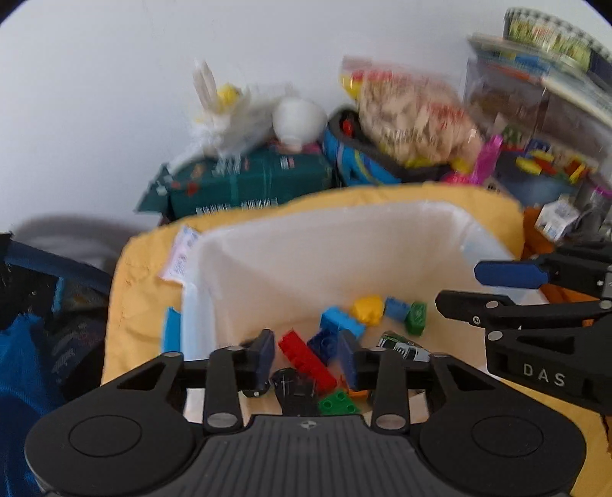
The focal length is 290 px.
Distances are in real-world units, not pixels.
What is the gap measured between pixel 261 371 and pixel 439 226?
0.242 m

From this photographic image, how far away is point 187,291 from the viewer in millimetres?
182

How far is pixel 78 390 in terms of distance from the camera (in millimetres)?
378

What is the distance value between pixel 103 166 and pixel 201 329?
59.4 cm

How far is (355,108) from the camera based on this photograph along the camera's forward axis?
0.462 m

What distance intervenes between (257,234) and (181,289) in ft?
0.498

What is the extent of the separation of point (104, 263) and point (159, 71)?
568mm

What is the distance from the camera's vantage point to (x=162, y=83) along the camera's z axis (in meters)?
0.411

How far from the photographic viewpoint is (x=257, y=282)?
259mm

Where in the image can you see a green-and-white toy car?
[401, 346]

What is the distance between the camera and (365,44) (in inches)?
15.93

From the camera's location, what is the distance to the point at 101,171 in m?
0.511

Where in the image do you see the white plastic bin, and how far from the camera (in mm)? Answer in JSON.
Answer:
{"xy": [344, 244], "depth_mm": 262}

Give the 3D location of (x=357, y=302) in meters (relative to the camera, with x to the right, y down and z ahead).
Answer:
(0.056, 0.034, 0.301)

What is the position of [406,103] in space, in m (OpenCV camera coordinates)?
(0.168, -0.278, 0.394)

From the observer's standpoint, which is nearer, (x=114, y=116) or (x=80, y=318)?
(x=114, y=116)

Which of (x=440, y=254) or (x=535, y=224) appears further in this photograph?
(x=535, y=224)

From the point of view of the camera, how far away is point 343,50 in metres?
0.413

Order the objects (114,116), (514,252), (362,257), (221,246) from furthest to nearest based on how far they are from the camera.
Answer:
(114,116), (514,252), (362,257), (221,246)
